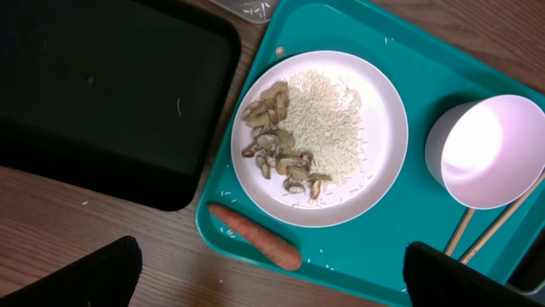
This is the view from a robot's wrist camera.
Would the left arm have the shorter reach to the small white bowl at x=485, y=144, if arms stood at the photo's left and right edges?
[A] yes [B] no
B
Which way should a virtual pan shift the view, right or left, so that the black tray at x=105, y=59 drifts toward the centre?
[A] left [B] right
A
